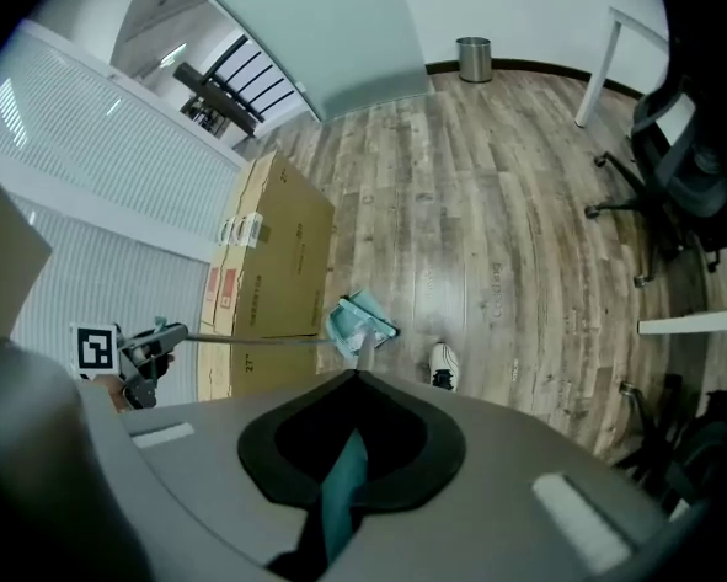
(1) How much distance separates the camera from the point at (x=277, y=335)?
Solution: I'd say 62.5 cm.
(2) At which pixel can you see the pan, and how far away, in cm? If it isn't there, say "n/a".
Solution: (x=361, y=320), 78.8 cm
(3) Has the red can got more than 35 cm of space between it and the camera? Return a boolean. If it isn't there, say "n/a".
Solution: n/a
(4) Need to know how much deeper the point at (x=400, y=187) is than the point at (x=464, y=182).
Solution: It's 12.1 cm deeper.
